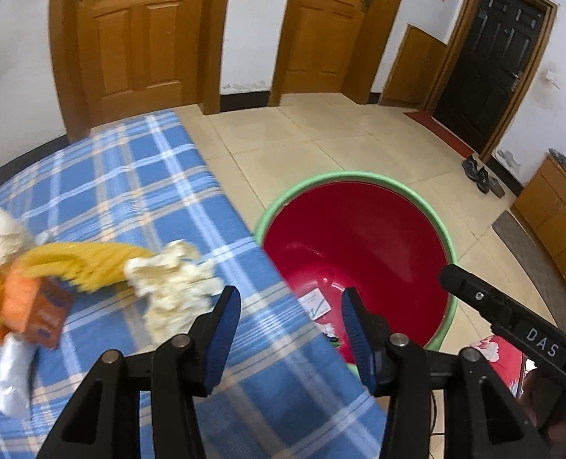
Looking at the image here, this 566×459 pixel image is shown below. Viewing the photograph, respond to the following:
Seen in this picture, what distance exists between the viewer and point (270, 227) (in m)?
0.266

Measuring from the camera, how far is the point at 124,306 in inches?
6.03

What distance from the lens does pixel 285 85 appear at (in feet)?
5.683

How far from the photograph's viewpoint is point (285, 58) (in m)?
1.351

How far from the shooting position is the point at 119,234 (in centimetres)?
18.8

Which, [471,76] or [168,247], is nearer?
[168,247]

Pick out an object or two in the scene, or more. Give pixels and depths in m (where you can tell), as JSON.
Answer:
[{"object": "crumpled cream paper wad", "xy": [174, 280], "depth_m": 0.136}, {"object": "yellow banana peel", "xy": [71, 262]}, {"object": "silver foil packet", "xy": [14, 379]}, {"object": "worktop", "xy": [141, 186], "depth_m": 0.225}, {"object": "orange snack wrapper", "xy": [38, 309]}]

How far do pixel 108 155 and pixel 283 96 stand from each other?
1.785 metres

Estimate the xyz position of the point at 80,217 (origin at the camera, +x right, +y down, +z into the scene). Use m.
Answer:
(-0.201, -0.011, 0.190)

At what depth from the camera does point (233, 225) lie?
0.698ft

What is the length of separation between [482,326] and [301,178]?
3.510 feet

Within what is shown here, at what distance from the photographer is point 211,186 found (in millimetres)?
236

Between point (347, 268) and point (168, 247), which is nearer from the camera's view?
point (168, 247)

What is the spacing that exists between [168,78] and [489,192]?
2432mm

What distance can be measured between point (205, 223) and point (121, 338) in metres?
0.117

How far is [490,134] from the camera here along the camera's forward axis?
1721 millimetres

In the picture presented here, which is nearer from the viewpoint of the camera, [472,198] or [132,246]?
[132,246]

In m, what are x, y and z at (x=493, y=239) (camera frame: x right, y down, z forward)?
(1.249, 0.063, 1.116)
